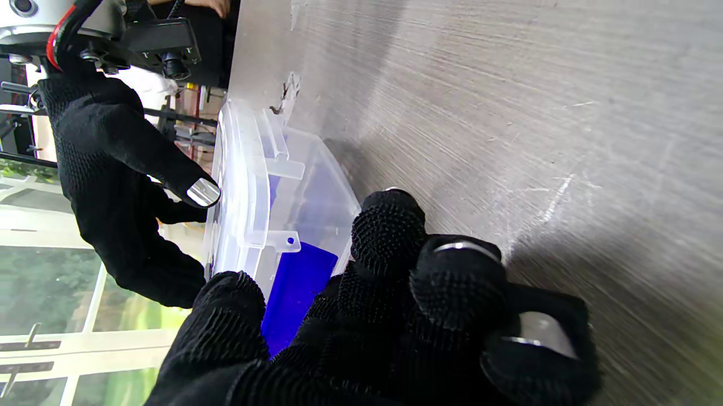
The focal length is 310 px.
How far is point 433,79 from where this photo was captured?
0.462 ft

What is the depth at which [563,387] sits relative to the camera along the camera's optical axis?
71mm

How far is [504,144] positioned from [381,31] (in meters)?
0.11

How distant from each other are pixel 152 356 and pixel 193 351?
1.696 ft

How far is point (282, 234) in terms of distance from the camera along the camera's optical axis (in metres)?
0.21

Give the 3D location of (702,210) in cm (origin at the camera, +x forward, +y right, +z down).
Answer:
(6.6, 7.7, -0.1)

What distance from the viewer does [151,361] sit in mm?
486

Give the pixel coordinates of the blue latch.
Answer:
(297, 284)

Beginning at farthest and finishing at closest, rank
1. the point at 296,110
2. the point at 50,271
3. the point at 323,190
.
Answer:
the point at 50,271
the point at 296,110
the point at 323,190

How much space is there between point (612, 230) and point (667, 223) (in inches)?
0.44

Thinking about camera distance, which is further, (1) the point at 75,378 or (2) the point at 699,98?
(1) the point at 75,378

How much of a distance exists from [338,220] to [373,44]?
11.7 centimetres

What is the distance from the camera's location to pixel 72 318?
501mm

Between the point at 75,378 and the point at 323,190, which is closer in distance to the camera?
the point at 323,190

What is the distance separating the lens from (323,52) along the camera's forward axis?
24.9 cm

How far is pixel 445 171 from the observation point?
13.1cm

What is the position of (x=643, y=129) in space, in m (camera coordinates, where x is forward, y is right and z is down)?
(0.076, 0.073, -0.022)

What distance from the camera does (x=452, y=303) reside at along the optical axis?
0.08m
